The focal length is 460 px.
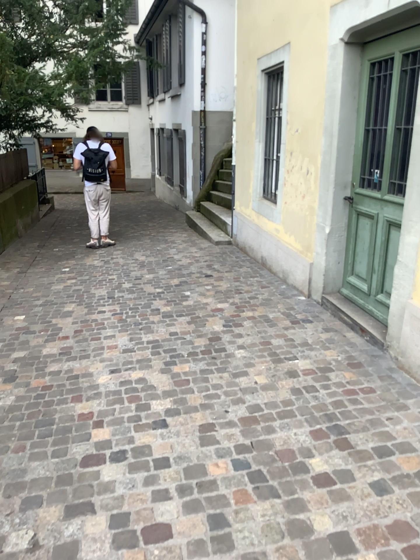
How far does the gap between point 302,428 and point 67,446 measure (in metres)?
1.16

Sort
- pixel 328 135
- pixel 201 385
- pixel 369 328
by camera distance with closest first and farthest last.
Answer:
pixel 201 385 < pixel 369 328 < pixel 328 135

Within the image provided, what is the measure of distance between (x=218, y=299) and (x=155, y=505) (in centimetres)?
252

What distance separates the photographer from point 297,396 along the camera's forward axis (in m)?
2.62

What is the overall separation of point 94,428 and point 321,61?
10.5 ft

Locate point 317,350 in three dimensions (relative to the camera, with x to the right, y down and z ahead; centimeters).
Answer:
(75, 53, 319)

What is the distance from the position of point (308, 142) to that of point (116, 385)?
2674 millimetres

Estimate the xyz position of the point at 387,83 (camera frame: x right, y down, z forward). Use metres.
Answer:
(1.22, -1.30, 3.16)

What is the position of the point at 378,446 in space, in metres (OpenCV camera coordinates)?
(0.79, 0.80, 2.14)

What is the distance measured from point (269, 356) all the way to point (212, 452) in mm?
1076

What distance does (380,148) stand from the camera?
10.8ft

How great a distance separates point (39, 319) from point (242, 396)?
2.21m

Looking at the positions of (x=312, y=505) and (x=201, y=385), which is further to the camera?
(x=201, y=385)

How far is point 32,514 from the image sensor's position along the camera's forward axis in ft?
6.08

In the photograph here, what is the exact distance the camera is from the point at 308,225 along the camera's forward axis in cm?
415

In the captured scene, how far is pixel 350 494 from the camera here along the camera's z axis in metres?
1.87

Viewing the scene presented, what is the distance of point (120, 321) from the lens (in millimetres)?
3867

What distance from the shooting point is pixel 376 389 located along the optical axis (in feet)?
8.64

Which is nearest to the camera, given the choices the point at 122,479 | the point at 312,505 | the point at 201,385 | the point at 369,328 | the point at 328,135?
the point at 312,505

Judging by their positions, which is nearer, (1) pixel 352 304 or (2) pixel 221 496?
(2) pixel 221 496

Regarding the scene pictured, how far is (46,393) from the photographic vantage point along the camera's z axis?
2789 millimetres

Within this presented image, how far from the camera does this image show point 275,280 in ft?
15.8

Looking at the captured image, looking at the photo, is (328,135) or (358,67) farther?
(328,135)
